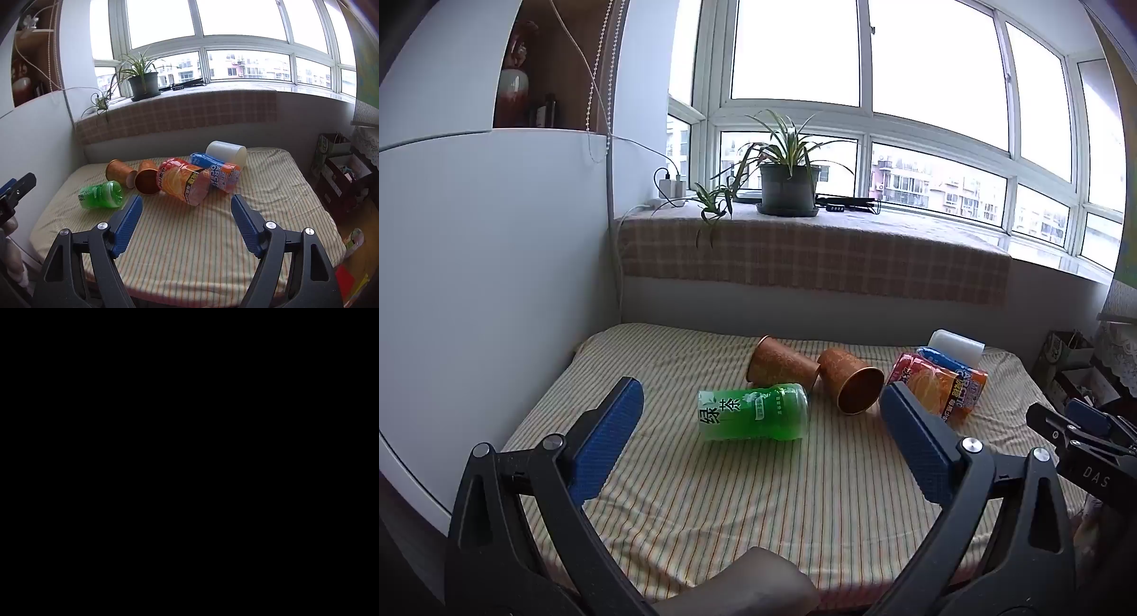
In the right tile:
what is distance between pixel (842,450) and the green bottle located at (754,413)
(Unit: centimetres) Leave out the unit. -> 11.7
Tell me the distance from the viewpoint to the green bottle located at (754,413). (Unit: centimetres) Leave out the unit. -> 28.6
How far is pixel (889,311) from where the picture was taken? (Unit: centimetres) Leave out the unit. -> 58.2
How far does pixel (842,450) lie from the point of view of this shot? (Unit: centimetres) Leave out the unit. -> 29.6
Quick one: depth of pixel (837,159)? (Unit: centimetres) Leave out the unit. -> 118.0
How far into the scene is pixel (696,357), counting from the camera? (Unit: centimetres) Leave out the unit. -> 45.7
